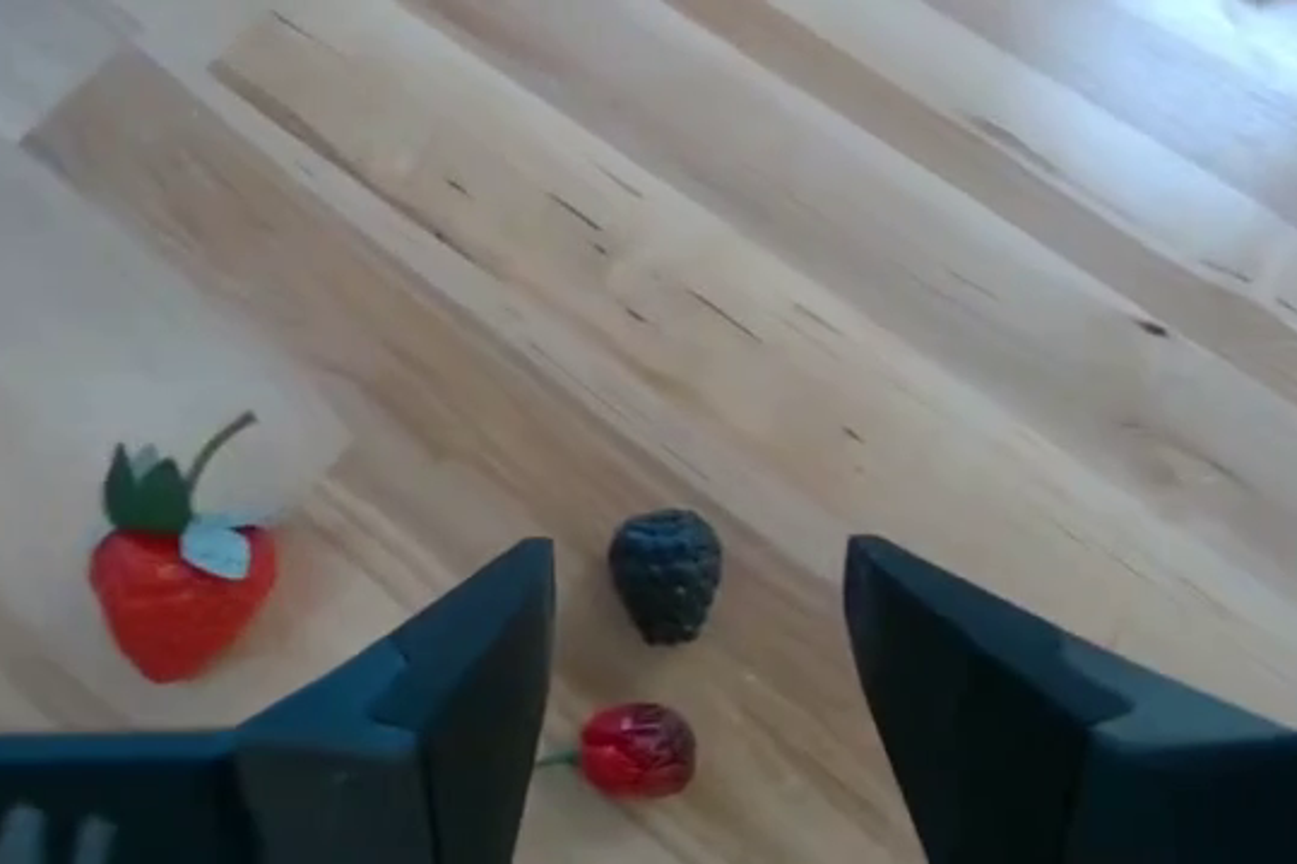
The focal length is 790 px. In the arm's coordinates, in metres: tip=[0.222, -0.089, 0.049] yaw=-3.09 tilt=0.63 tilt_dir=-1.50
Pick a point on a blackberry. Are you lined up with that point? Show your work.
Blackberry: at (670, 573)
Spot straight below the gripper: (693, 596)
Error right in the image ≈ -0.004 m
Error up in the image ≈ 0.004 m
Image right, in the arm's axes = (cos(yaw), sin(yaw)) = (cos(-3.09), sin(-3.09)) = (-0.999, -0.052)
Image up, in the arm's axes = (-sin(yaw), cos(yaw)) = (0.052, -0.999)
Move = error right × image right + error up × image up = -0.004 × (-0.999, -0.052) + 0.004 × (0.052, -0.999) = (0.004, -0.004) m
Target = tip + move = (0.222, -0.089) + (0.004, -0.004) = (0.226, -0.093) m
Length of the move = √(0.004² + (-0.004)²) = 0.006 m
Lined up (within 0.02 m)? 0.006 < 0.02, so yes
